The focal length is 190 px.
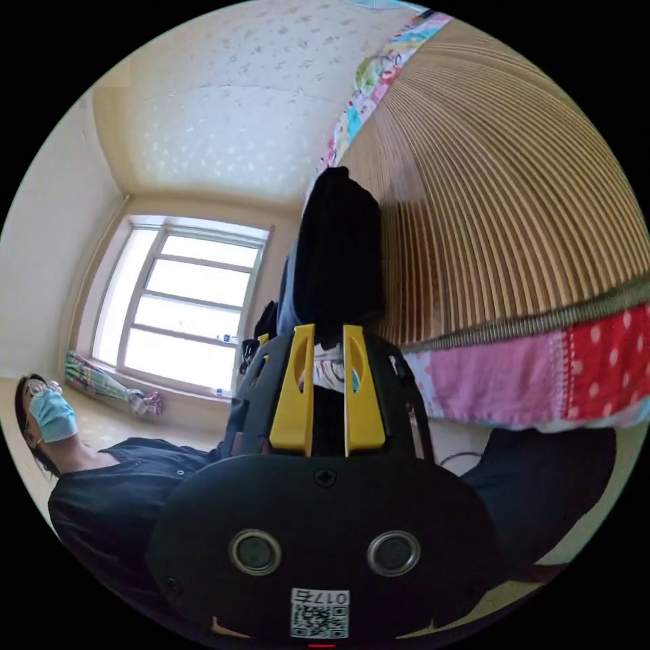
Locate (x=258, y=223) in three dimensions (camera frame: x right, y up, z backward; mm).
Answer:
(-683, 1103, -1720)

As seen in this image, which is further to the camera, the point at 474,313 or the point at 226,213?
the point at 226,213

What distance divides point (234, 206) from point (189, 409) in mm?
2050

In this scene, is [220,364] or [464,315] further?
[220,364]

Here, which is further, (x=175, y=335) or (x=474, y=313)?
(x=175, y=335)

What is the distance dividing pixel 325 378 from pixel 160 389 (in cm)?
168.4

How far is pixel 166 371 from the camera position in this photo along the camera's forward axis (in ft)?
4.58

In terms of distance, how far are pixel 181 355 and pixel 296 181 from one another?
1912mm

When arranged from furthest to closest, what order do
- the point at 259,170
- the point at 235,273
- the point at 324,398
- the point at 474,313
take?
the point at 235,273 > the point at 259,170 > the point at 324,398 > the point at 474,313

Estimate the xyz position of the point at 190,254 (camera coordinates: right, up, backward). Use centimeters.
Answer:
(-145.0, 81.7, -166.4)

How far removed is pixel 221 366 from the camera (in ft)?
5.13

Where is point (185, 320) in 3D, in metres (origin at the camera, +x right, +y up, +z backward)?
(-1.335, 0.094, -1.535)

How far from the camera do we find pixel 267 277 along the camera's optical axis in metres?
1.70

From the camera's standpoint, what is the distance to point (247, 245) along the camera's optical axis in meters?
1.88

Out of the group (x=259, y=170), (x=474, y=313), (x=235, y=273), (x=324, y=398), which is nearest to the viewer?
(x=474, y=313)

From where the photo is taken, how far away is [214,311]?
5.381 feet

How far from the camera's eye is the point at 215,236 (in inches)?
69.07

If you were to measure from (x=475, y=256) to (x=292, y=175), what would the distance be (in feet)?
5.95

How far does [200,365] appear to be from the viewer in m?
1.51

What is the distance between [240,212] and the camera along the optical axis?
1671 mm

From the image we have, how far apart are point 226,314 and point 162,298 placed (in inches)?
28.65

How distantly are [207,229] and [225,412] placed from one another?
1893 mm

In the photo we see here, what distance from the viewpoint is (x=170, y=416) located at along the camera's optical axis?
1201mm
